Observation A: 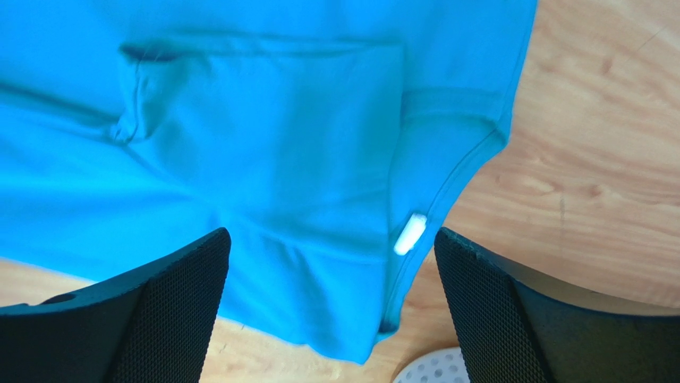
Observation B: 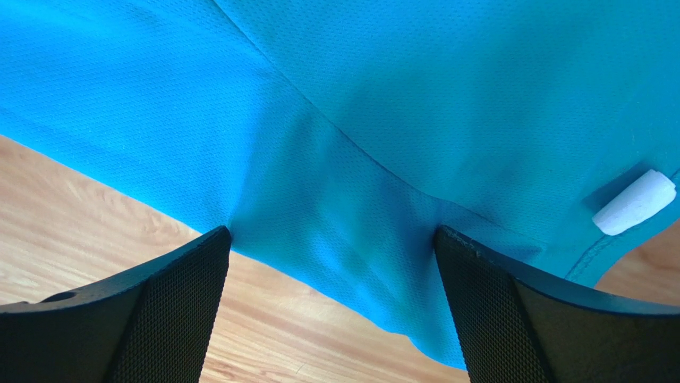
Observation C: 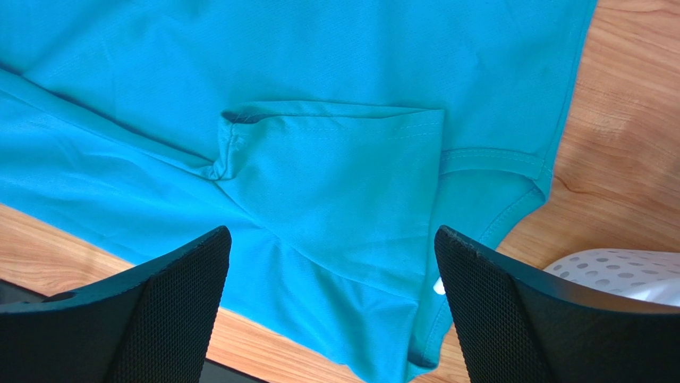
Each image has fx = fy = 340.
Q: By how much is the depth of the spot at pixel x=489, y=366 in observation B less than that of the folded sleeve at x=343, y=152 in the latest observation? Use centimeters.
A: 13.7 cm
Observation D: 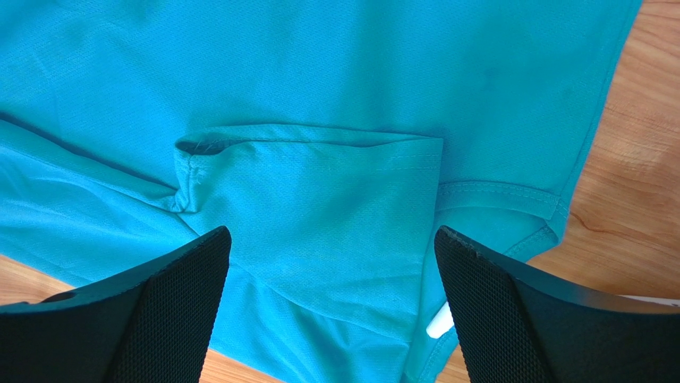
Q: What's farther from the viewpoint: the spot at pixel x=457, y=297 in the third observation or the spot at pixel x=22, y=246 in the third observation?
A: The spot at pixel x=22, y=246 in the third observation
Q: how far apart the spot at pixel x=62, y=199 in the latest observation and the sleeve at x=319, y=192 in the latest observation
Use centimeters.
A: 17.7 cm
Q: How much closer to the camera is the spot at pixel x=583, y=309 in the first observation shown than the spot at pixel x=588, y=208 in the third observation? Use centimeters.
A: 16.8 cm
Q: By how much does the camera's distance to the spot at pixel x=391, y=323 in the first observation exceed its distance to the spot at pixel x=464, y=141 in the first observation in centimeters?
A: 5.0 cm
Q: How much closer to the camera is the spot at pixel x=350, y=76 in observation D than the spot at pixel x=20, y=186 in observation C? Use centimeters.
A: 9.3 cm
